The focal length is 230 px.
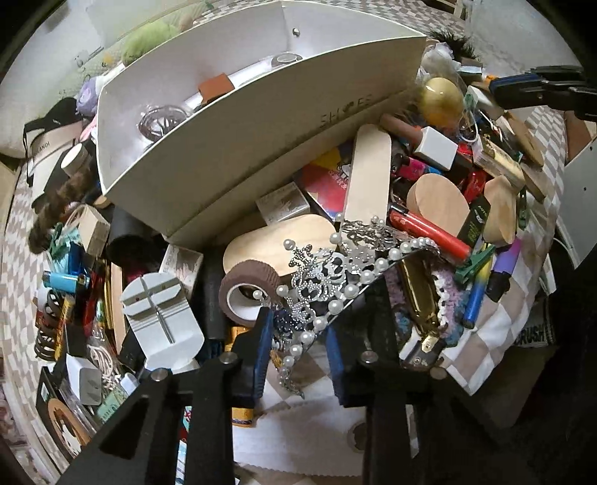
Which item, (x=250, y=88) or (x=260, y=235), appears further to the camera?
(x=260, y=235)

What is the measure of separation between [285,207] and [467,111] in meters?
0.260

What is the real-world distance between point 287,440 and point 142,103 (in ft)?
1.356

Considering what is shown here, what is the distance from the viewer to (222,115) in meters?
0.103

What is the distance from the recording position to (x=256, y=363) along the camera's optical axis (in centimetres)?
7.8

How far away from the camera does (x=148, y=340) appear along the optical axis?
110mm

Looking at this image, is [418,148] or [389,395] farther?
[418,148]

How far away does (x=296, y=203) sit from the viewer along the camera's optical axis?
18.1 centimetres

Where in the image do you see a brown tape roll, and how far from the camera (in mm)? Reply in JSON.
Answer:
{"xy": [246, 295], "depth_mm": 145}

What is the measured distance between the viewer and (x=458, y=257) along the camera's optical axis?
133 mm

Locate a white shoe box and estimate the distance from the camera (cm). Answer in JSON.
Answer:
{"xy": [239, 123], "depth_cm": 11.6}

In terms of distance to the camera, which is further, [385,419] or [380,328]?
[380,328]

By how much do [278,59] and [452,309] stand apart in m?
0.352

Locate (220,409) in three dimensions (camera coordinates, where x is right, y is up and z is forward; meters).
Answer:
(-0.022, -0.045, 0.054)

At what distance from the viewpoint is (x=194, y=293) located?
0.493 ft

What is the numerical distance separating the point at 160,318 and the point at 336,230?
0.459 ft

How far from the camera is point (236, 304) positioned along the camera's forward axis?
0.459ft

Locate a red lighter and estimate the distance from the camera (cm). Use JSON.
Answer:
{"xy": [429, 231], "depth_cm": 14.0}

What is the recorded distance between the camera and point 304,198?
182mm

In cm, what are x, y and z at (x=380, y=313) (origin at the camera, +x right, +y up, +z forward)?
(5.4, -3.8, 13.8)

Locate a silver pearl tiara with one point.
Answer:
[336, 276]
